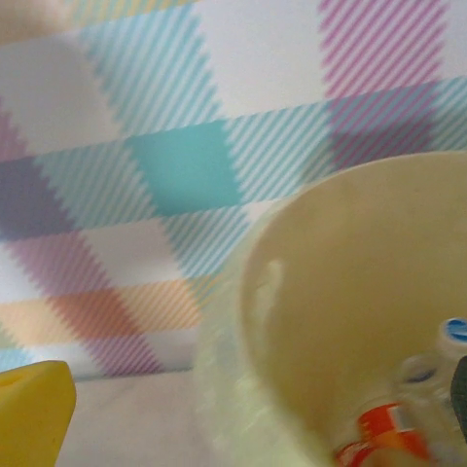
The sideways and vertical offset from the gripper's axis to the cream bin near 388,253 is 11 cm to the right and 9 cm down.
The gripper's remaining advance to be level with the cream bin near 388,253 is 23 cm.
